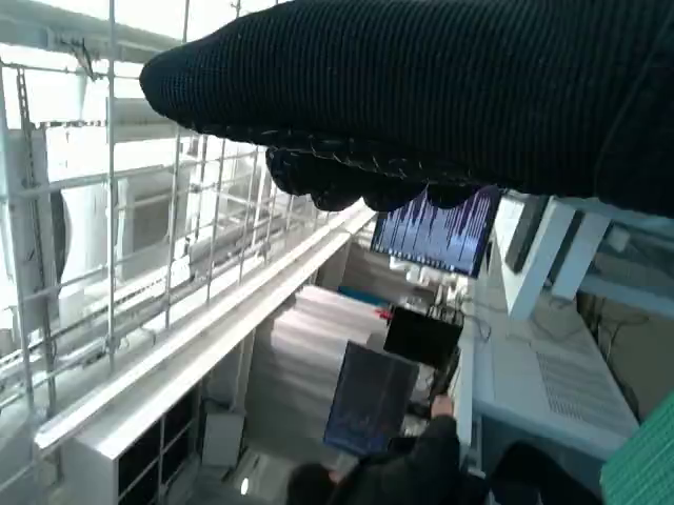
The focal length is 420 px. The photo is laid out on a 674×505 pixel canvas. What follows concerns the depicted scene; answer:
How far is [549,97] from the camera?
0.173ft

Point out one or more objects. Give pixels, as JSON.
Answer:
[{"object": "person", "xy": [422, 472]}]

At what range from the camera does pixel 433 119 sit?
0.06 m

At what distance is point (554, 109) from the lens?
53 mm

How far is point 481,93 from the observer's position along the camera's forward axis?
0.183 ft
